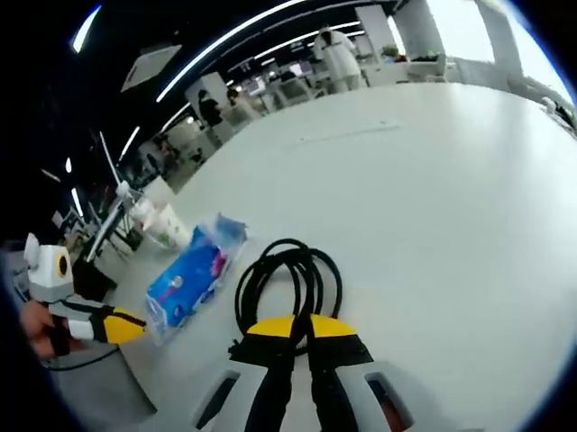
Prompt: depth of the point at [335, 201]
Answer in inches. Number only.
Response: 9.5

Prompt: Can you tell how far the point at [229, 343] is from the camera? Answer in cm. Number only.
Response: 15.8

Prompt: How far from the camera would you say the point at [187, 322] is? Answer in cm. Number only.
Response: 19.3

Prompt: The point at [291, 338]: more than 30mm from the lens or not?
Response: Yes

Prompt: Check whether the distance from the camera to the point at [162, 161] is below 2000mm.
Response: No

